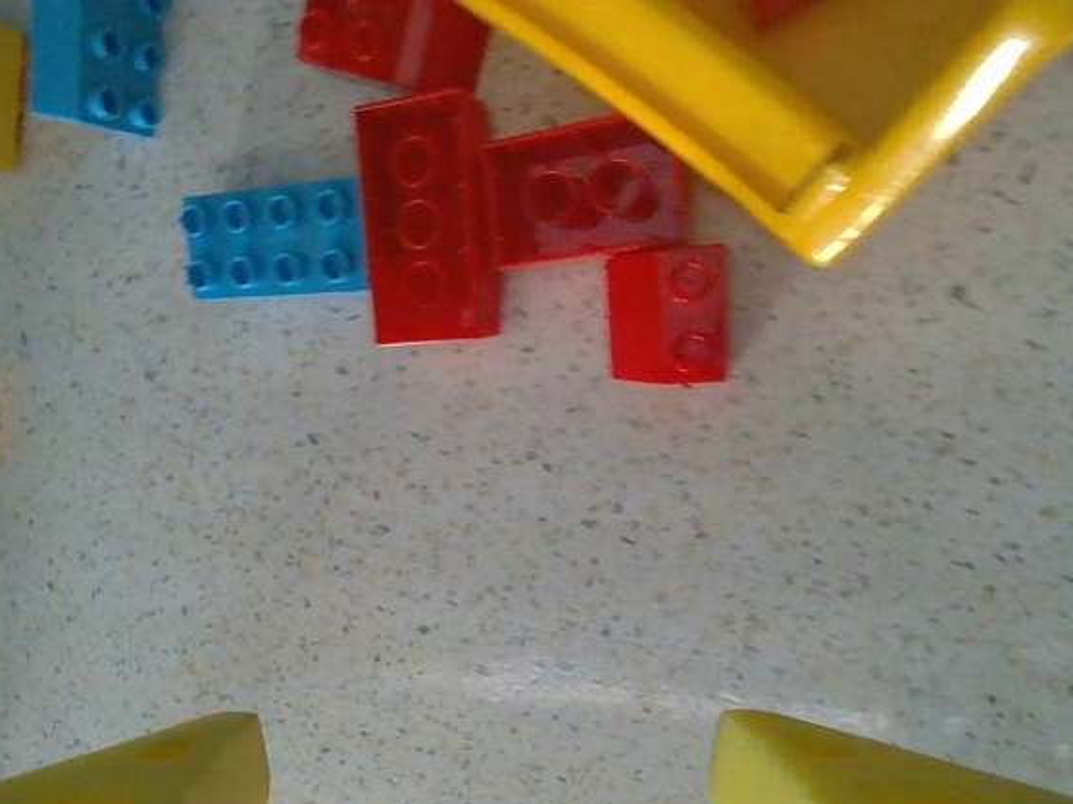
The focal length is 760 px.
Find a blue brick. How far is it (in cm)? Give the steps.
Pixel: (270, 241)
Endpoints: (269, 187), (279, 295)
Size in pixels = sqrt((279 - 269)**2 + (295 - 187)**2) = 108 px
Actual size ~ 3.1 cm
Distance from the camera = focal length * actual size / size in pixels = 760 * 3.1 / 108 = 21.8 cm
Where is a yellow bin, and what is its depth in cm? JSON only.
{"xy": [816, 116], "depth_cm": 14.6}
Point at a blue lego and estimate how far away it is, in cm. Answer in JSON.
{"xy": [99, 49], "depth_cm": 22.2}
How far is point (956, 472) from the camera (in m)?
0.187
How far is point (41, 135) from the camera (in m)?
0.270
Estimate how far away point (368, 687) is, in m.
0.270
